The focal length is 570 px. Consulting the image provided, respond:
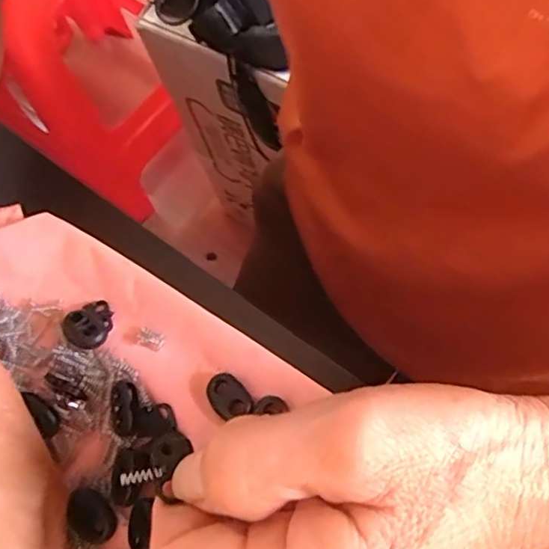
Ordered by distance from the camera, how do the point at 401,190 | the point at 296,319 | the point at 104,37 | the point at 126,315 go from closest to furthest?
the point at 126,315 → the point at 401,190 → the point at 296,319 → the point at 104,37

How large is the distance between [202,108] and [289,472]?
0.730 m

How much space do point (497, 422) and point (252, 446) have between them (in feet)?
0.199

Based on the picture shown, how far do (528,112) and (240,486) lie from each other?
0.154 metres

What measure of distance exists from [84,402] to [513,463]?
0.548 feet

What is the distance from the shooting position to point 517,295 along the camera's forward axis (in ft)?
0.844

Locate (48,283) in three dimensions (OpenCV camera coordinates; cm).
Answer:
(-10.0, 0.5, 25.8)

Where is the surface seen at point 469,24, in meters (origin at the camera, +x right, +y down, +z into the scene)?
(0.063, -0.080, 0.190)

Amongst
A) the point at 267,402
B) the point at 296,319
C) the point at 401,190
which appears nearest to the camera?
the point at 267,402

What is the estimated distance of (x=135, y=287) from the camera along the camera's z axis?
250 mm

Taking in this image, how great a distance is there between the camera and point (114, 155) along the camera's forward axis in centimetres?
100.3

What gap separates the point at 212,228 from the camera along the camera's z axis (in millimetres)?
1096

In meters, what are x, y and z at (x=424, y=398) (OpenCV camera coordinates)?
(0.036, 0.030, 0.133)

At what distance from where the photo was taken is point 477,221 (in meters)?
0.250

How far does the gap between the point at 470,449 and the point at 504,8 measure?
13.7 cm

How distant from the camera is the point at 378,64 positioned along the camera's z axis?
0.226 meters

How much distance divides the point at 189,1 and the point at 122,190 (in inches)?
16.97

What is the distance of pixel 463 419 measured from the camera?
0.434ft

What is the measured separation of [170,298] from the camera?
247 mm

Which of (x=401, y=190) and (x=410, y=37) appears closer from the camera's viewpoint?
(x=410, y=37)

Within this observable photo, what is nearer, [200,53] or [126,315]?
[126,315]

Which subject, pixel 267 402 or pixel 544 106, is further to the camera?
pixel 267 402

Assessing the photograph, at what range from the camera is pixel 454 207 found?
0.257 metres
